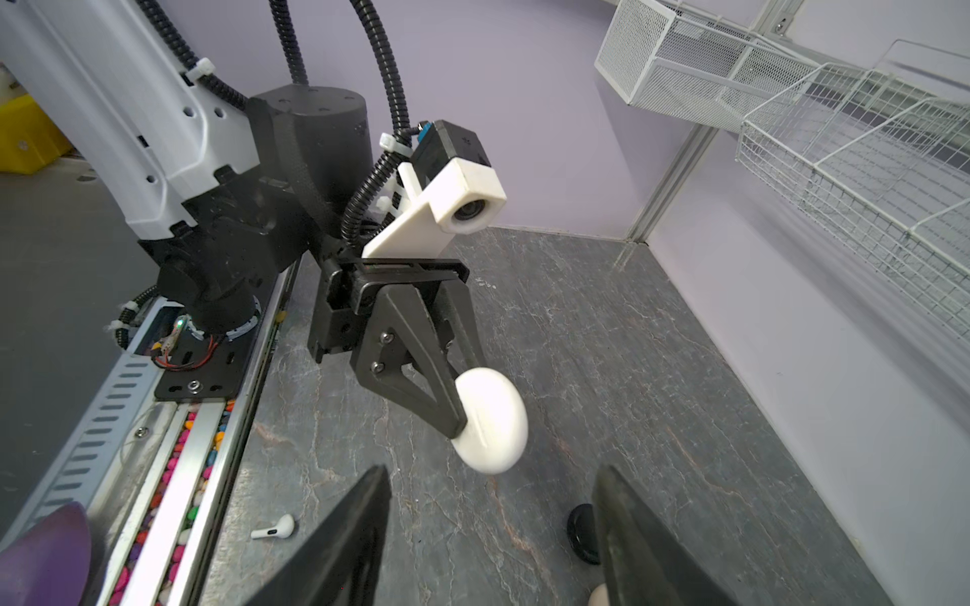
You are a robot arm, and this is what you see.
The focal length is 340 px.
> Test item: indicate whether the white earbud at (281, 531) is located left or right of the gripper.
Looks like left.
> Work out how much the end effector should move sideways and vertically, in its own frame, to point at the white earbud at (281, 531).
Move the gripper 17.8 cm left and 21.8 cm down.
